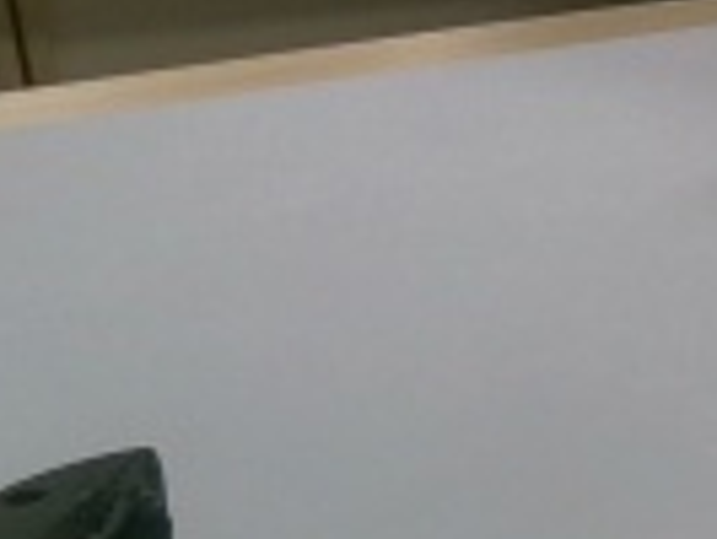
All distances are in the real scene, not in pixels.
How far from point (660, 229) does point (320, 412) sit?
0.135m

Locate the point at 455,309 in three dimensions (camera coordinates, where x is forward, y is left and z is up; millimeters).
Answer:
(315, -26, -11)

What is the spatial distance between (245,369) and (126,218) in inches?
3.54

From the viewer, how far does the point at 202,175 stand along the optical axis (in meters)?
0.391

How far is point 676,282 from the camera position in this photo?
12.76 inches

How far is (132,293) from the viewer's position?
327 mm

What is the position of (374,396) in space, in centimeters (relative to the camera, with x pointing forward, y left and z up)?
(28.1, -0.4, -3.0)

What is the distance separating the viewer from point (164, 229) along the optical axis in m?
0.357

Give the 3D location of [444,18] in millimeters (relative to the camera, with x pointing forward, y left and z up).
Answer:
(1746, -131, 357)

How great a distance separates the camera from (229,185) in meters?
0.383

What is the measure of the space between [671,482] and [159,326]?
137 millimetres

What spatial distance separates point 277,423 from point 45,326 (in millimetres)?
73

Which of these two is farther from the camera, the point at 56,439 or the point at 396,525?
the point at 56,439

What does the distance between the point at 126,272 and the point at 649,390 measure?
0.477ft

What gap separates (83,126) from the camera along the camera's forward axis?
425 mm

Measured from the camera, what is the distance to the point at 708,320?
1.004 feet

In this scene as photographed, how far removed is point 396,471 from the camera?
255 millimetres

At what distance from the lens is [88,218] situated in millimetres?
364

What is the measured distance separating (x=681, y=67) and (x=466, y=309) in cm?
21.8
